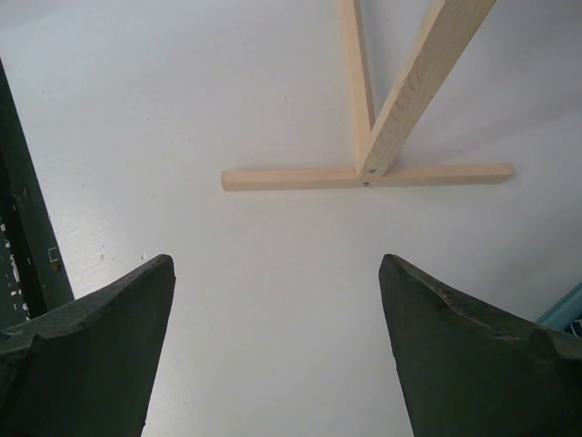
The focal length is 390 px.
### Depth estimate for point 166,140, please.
0.389 m

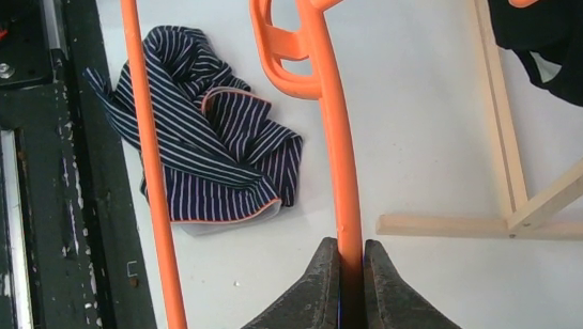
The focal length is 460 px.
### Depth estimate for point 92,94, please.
0.498 m

